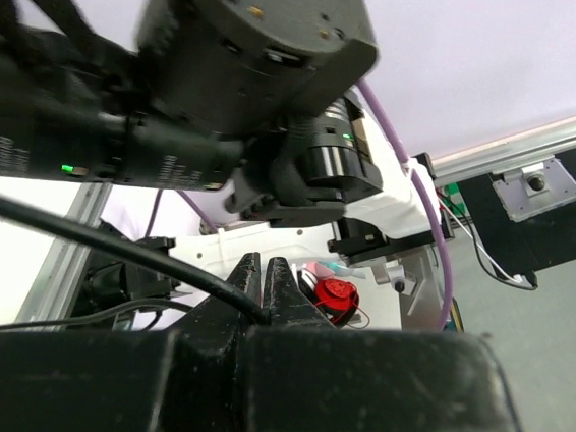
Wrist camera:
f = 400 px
**What's the z-distance of the point at (124, 211) from the camera? [mm]**
639 mm.

**I'd like the distance from the camera to the point at (554, 16). [mm]**
562 mm.

**what depth is the point at (157, 5) at
[mm]**
120 mm.

**Quick one: depth of the point at (519, 211)? [mm]**
745 mm.

**Is the point at (23, 137) at less than 71 mm from the camera? Return a boolean.**
False

**how far away is the point at (355, 71) from the camera in this shot
[mm]**
144 mm.

**Can you tell how far the point at (111, 87) is from the camera? [mm]**
145 mm.

**need distance the point at (124, 211) to the point at (111, 87)
[mm]**
534 mm.

